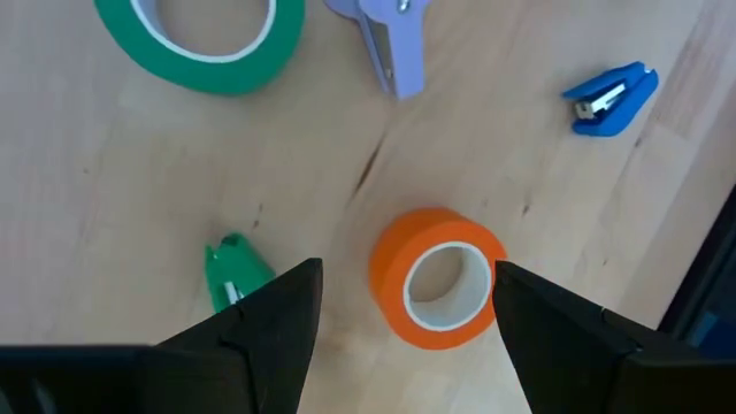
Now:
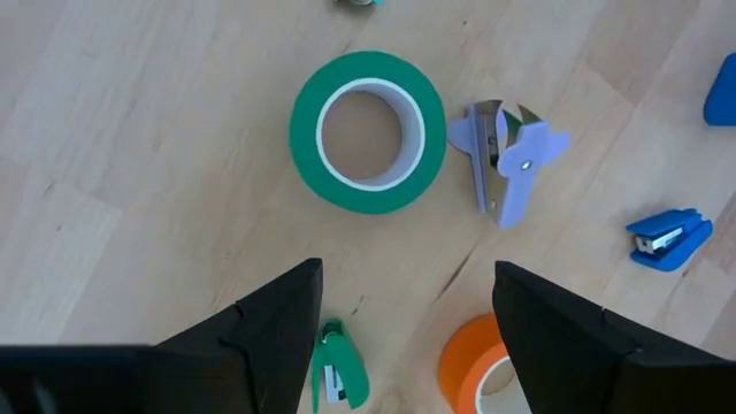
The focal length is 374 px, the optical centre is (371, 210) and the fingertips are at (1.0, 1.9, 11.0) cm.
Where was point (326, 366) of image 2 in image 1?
[225, 284]
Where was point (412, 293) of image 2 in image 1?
[322, 195]
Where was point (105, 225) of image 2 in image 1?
out of view
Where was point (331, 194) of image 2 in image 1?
[180, 76]
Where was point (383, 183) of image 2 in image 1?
[237, 50]
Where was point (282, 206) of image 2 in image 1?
[134, 104]
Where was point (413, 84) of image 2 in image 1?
out of view
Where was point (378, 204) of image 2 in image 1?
[241, 80]
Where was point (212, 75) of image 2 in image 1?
out of view
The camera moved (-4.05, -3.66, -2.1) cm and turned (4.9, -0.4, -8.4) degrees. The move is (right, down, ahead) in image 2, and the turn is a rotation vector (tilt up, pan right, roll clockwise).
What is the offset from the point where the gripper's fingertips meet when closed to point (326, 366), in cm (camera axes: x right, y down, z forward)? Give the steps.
In image 1: (225, 284)
Lens distortion: small
With the camera's turn undone = (225, 284) rotated by (-4.9, 0.4, 8.4) degrees = (214, 295)
Disparity in x = 214 - 326 = -112 px
Pixels from centre = 214 - 371 = -157 px
Depth = (focal length * move right - pixels from centre * move ahead) / disparity = (374 * (-4.05) - (-157) * (-2.1)) / (-112) = (-1514.7 - 329.7) / (-112) = -1844.4 / (-112) = 16.5 cm
Right of the camera = (x - centre x) * depth / focal length = (326 - 371) * 16.5 / 374 = -2.0 cm
Down from the camera = (y - centre y) * depth / focal length = (366 - 210) * 16.5 / 374 = 6.9 cm
Offset = (right, down, depth) - fingertips = (-2.0, 6.9, 16.5) - (1.0, 1.9, 11.0) = (-3.0, 5.0, 5.5) cm
Between the fingers? no
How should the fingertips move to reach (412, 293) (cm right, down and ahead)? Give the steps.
In image 1: (322, 195)
Lens distortion: small
With the camera's turn undone = (322, 195) rotated by (-4.9, 0.4, 8.4) degrees = (325, 220)
Disparity in x = 325 - 412 = -87 px
Pixels from centre = 325 - 371 = -46 px
Depth = (focal length * move right - pixels from centre * move ahead) / disparity = (374 * (-4.05) - (-46) * (-2.1)) / (-87) = (-1514.7 - 96.6) / (-87) = -1611.3 / (-87) = 18.5 cm
Right of the camera = (x - centre x) * depth / focal length = (412 - 371) * 18.5 / 374 = 2.0 cm
Down from the camera = (y - centre y) * depth / focal length = (293 - 210) * 18.5 / 374 = 4.1 cm
Offset = (right, down, depth) - fingertips = (2.0, 4.1, 18.5) - (1.0, 1.9, 11.0) = (1.0, 2.2, 7.5) cm
Between the fingers? no
